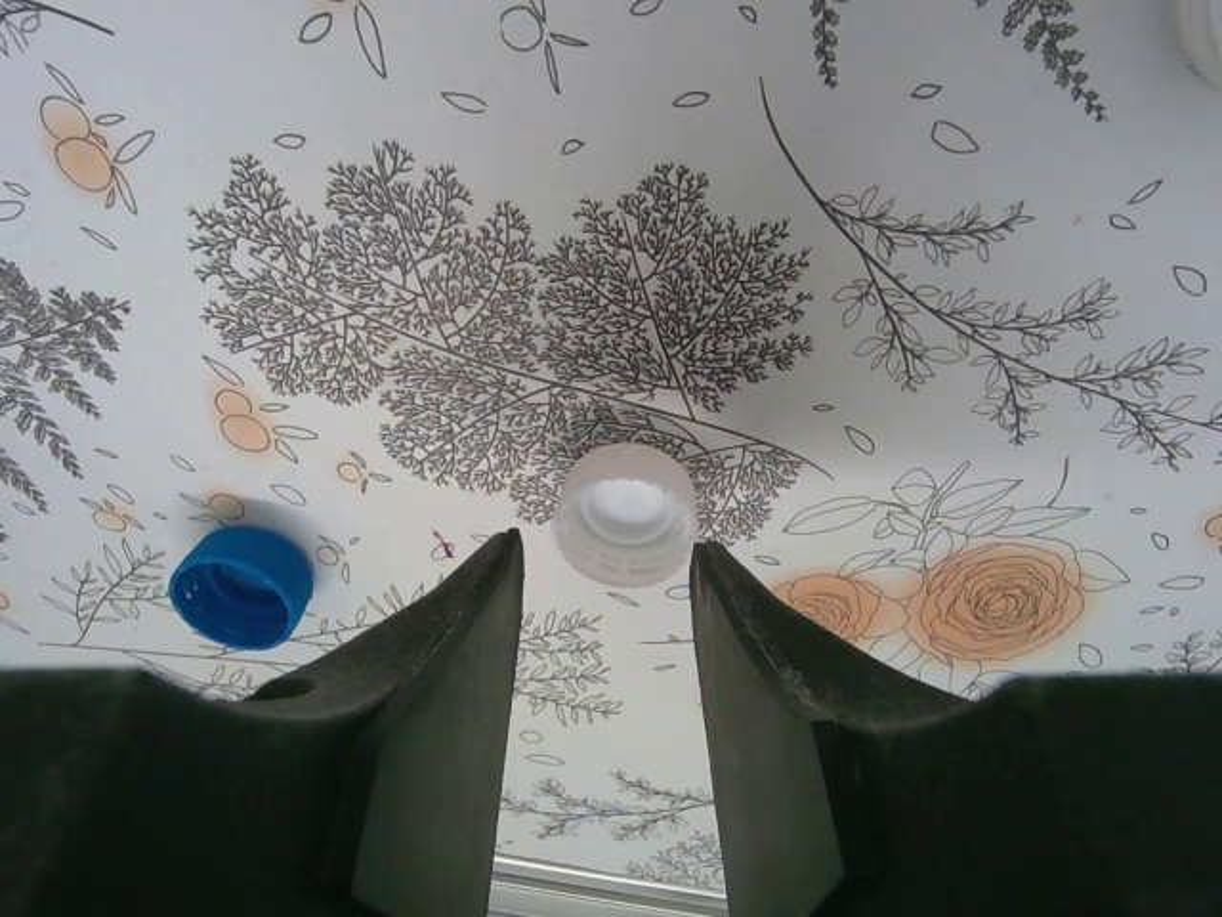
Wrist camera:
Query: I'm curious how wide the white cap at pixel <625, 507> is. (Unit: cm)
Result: 3.0 centimeters
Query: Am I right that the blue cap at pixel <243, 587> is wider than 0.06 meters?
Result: no
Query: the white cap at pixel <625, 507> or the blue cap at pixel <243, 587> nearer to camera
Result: the white cap
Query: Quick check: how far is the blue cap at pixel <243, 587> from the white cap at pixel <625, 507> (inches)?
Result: 4.2 inches
